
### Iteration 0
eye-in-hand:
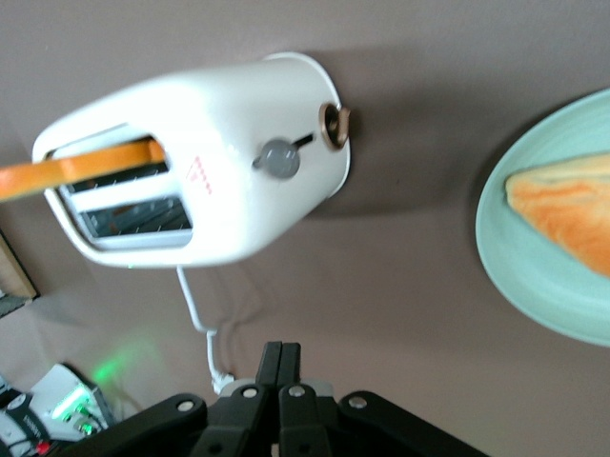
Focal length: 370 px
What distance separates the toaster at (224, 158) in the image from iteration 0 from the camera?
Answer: I'd say 208 millimetres.
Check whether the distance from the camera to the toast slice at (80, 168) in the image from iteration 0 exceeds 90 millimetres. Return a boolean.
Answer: True

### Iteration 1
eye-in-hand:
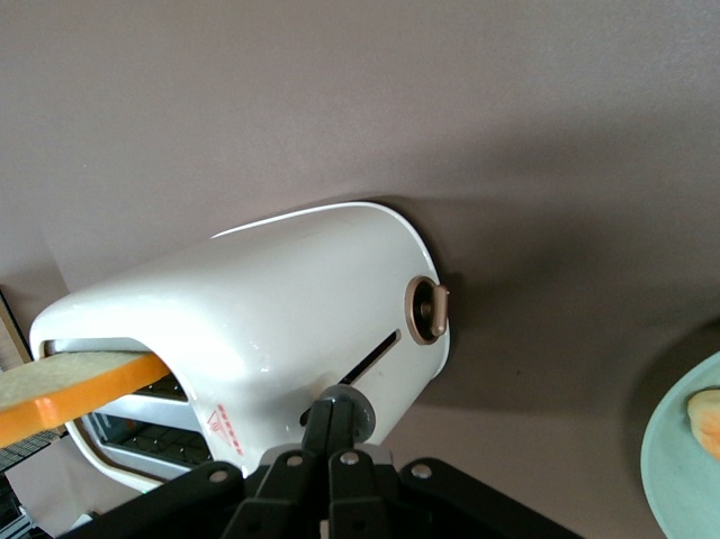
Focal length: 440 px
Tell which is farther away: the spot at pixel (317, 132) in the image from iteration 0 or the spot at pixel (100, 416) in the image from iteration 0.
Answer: It would be the spot at pixel (100, 416) in the image from iteration 0.

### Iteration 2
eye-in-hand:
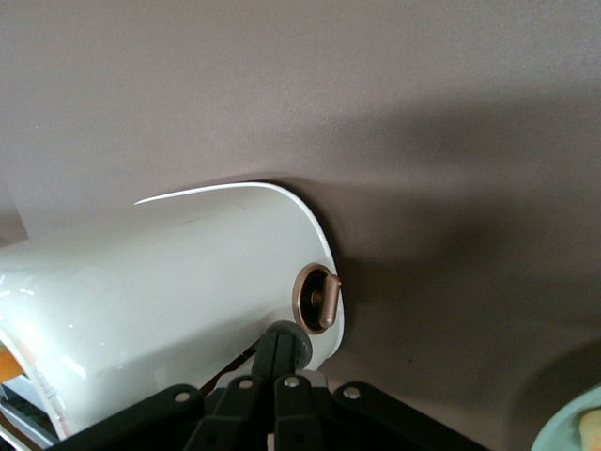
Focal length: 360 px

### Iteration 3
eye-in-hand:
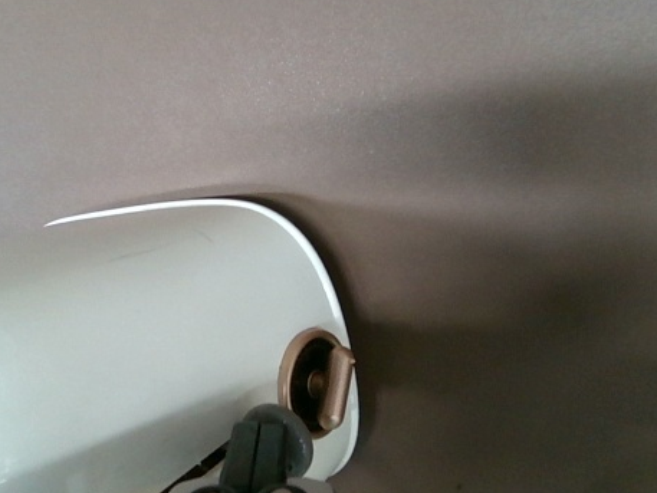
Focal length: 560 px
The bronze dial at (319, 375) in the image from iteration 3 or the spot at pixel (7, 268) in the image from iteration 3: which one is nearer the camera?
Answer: Pretty sure it's the spot at pixel (7, 268) in the image from iteration 3.
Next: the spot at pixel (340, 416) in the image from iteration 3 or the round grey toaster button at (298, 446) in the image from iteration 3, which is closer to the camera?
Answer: I'd say the round grey toaster button at (298, 446) in the image from iteration 3.
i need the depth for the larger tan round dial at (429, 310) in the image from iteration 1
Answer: Maybe 248 millimetres.
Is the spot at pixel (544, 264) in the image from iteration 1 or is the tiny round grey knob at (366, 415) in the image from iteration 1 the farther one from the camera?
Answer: The spot at pixel (544, 264) in the image from iteration 1, it's more distant.
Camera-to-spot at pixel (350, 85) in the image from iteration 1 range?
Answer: The depth is 274 millimetres.
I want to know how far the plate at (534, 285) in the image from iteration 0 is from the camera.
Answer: 309 millimetres.
